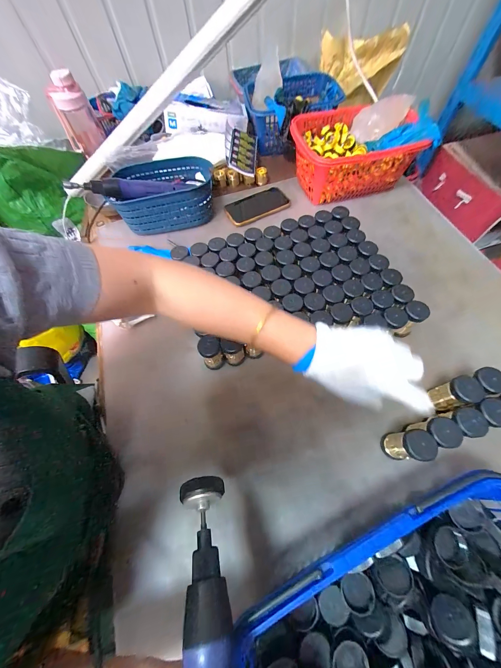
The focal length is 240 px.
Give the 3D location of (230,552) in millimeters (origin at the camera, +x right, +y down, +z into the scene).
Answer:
(-24, 273, 304)

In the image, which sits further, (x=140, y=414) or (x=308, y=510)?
(x=140, y=414)

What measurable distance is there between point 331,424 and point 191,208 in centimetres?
51.0

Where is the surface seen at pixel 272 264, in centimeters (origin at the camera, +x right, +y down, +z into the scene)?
(3.9, -12.2, 43.0)

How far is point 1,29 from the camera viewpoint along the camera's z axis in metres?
0.541

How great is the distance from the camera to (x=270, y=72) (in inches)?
25.23

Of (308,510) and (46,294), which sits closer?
(46,294)

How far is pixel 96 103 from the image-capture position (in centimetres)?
68.2

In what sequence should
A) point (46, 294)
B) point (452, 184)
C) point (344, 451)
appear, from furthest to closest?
1. point (452, 184)
2. point (344, 451)
3. point (46, 294)

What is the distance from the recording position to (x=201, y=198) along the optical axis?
0.513m

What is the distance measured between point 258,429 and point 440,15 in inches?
53.69

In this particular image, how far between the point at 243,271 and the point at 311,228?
157 mm

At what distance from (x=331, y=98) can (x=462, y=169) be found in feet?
2.756

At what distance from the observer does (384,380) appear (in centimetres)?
27.9

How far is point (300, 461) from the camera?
1.180 feet

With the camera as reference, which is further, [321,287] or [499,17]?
[499,17]

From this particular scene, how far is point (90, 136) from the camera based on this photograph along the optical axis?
610mm

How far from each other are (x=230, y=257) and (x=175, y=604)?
486 mm

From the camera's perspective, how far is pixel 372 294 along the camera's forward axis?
39.7 centimetres

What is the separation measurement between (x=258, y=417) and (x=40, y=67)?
94.7 cm

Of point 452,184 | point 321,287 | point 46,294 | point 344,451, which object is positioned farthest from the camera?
point 452,184

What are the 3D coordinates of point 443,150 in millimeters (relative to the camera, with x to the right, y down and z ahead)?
(844, -802, 1063)

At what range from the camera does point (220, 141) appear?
0.634m
